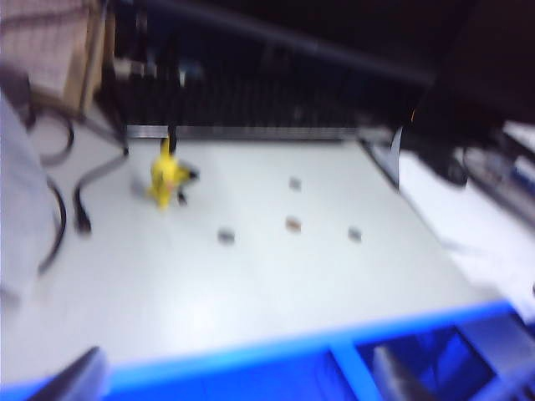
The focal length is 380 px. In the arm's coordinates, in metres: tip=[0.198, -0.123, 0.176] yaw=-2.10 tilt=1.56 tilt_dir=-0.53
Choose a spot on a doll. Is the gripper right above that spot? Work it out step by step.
Doll: at (170, 178)
Spot straight below the gripper: below the image
Gap right in the image ≈ -0.070 m
Gap up in the image ≈ 0.276 m
Image right, in the arm's axes = (cos(yaw), sin(yaw)) = (cos(-2.10), sin(-2.10)) = (-0.505, -0.863)
Image up, in the arm's axes = (-sin(yaw), cos(yaw)) = (0.863, -0.505)
Move = gap right · image right + gap up · image up = -0.070 · (-0.505, -0.863) + 0.276 · (0.863, -0.505) = (0.274, -0.079) m
Target = tip + move = (0.198, -0.123) + (0.274, -0.079) = (0.472, -0.202) m
Length of the move = √(0.274² + (-0.079)²) = 0.285 m
Lined up (within 0.02 m)? 0.285 ≥ 0.02, so no
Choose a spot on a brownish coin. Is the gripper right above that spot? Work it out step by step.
Brownish coin: at (293, 222)
Spot straight below the gripper: below the image
Gap right in the image ≈ 0.076 m
Gap up in the image ≈ 0.324 m
Image right, in the arm's axes = (cos(yaw), sin(yaw)) = (cos(-2.10), sin(-2.10)) = (-0.505, -0.863)
Image up, in the arm's axes = (-sin(yaw), cos(yaw)) = (0.863, -0.505)
Move = gap right · image right + gap up · image up = 0.076 · (-0.505, -0.863) + 0.324 · (0.863, -0.505) = (0.241, -0.229) m
Target = tip + move = (0.198, -0.123) + (0.241, -0.229) = (0.439, -0.352) m
Length of the move = √(0.241² + (-0.229)²) = 0.332 m
Lined up (within 0.02 m)? 0.332 ≥ 0.02, so no
